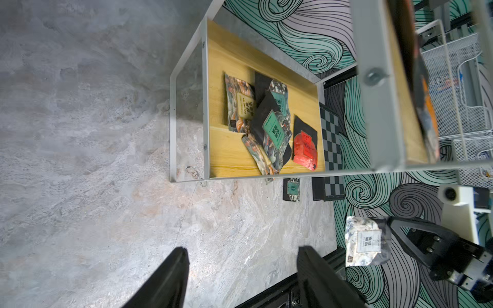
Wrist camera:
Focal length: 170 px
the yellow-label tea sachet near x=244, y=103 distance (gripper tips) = 192 mm.
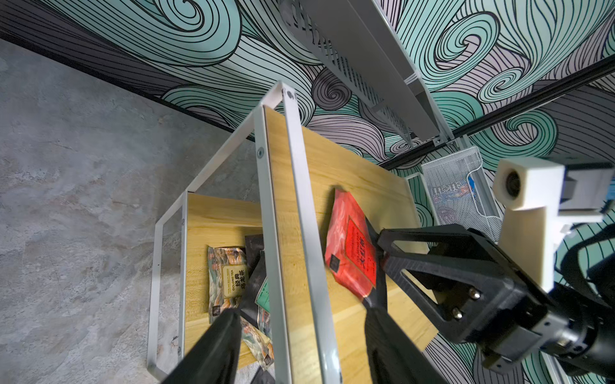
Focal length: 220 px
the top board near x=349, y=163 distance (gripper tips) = 163 mm.
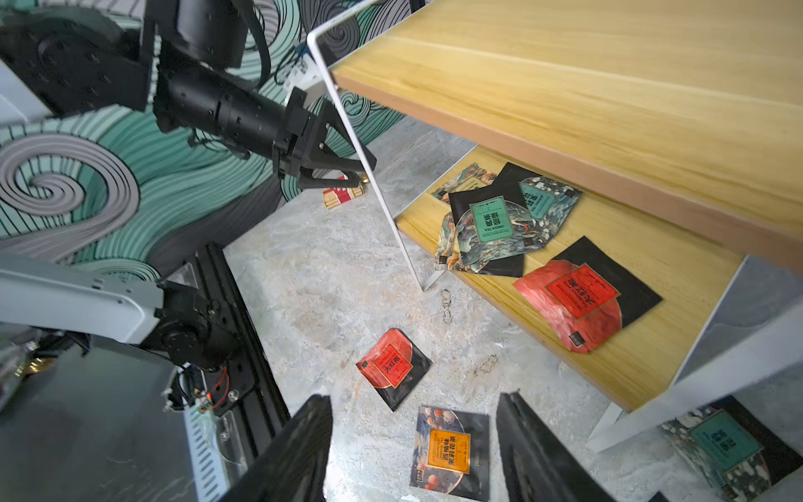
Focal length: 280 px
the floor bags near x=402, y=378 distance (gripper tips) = 329 mm.
